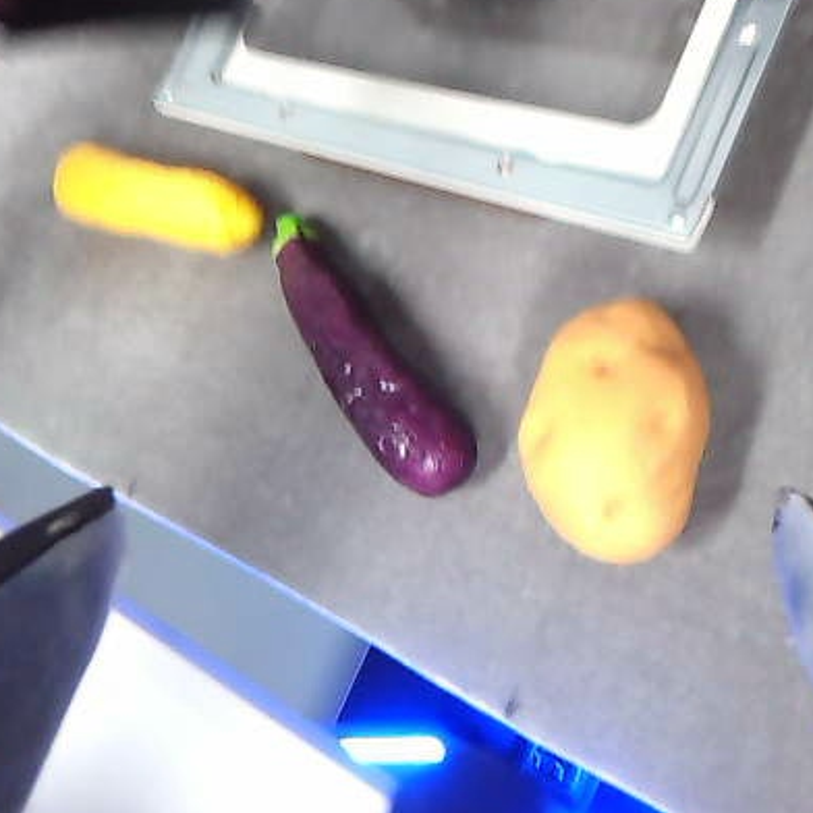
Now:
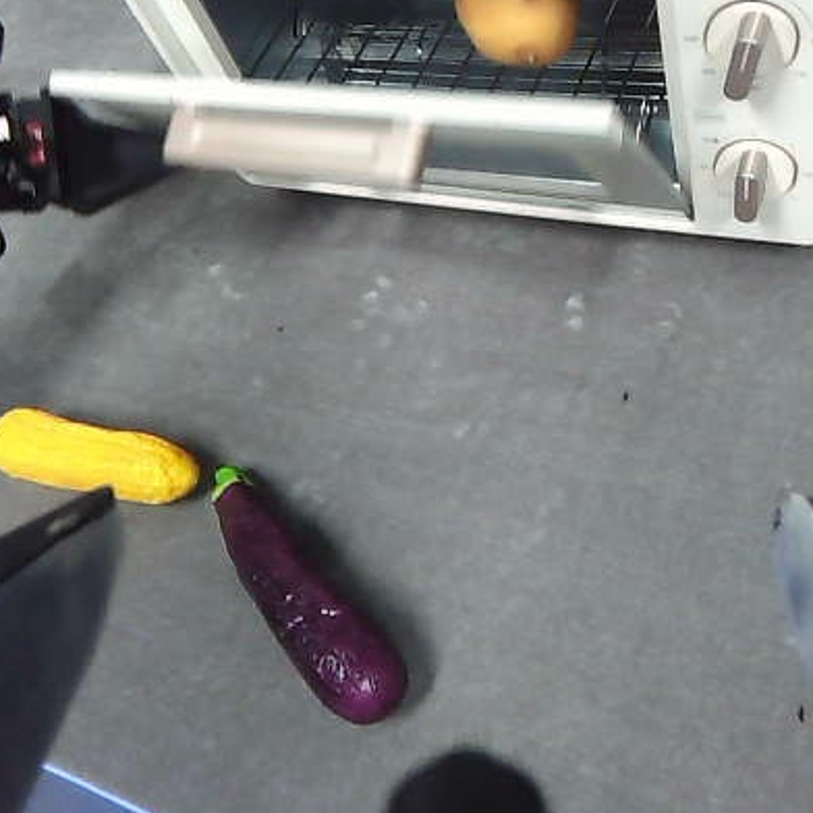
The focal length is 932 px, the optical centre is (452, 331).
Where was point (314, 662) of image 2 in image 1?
[375, 438]
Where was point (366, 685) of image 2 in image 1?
[428, 463]
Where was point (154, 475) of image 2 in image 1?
[215, 222]
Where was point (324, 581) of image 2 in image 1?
[387, 351]
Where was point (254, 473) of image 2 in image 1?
[319, 222]
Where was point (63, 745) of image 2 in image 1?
[156, 492]
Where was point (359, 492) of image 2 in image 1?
[430, 244]
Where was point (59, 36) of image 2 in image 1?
out of view
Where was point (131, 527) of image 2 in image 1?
[202, 279]
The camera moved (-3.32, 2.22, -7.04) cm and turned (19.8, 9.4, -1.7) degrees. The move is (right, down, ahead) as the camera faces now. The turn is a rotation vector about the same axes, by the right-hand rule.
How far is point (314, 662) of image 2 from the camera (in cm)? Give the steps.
Same point in image 1: (375, 438)
Lens distortion: small
With the camera's turn undone = (375, 438) rotated by (-19.8, -9.4, 1.7) degrees = (189, 797)
Parallax in y = 797 - 662 = 135 px
Pixels from centre = 797 - 331 = 466 px
Depth = (focal length * move down - pixels from centre * move ahead) / parallax = (932 * 2.22 - 466 * (-7.04)) / 135 = (2069.04 - (-3280.64)) / 135 = 5349.68 / 135 = 39.6 cm
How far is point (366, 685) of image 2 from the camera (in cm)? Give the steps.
Same point in image 1: (428, 463)
Lens distortion: small
With the camera's turn undone = (428, 463) rotated by (-19.8, -9.4, 1.7) degrees = (249, 828)
Parallax in y = 828 - 685 = 143 px
Pixels from centre = 828 - 331 = 497 px
Depth = (focal length * move down - pixels from centre * move ahead) / parallax = (932 * 2.22 - 497 * (-7.04)) / 143 = (2069.04 - (-3498.88)) / 143 = 5567.92 / 143 = 38.9 cm
